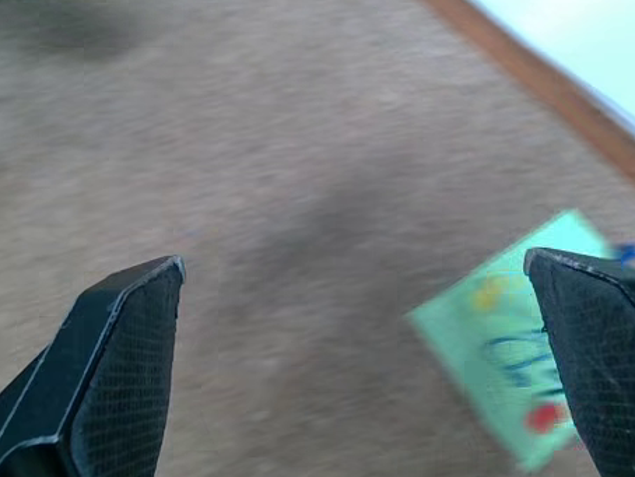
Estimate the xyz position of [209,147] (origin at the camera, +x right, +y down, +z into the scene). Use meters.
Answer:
(-0.040, -0.034, 0.204)

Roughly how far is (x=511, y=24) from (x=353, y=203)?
138mm

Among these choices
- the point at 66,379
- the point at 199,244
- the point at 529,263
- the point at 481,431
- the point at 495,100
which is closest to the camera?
the point at 66,379

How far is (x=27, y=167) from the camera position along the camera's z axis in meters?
0.194

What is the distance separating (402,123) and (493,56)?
0.061m

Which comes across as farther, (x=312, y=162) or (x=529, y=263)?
(x=312, y=162)

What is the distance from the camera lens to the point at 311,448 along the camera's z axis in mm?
151

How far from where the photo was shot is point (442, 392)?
0.532 ft

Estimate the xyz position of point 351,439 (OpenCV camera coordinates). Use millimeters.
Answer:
(9, 56, 153)

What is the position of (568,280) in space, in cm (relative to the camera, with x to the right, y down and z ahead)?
(4.1, 0.7, 9.2)

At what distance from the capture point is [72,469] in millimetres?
58

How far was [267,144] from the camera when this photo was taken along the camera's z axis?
8.15 inches

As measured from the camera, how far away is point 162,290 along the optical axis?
3.68 inches

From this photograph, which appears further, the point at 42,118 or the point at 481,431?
the point at 42,118

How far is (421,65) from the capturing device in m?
0.236

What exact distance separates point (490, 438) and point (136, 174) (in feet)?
0.474

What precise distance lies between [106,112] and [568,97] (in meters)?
0.186

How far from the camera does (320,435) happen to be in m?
0.153

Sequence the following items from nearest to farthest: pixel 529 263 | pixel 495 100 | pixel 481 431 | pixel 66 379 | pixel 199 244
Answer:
pixel 66 379 < pixel 529 263 < pixel 481 431 < pixel 199 244 < pixel 495 100

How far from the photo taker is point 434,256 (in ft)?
0.610

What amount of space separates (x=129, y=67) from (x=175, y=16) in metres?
0.037

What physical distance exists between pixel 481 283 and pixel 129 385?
0.134 m

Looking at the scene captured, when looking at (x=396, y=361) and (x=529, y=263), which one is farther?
(x=396, y=361)
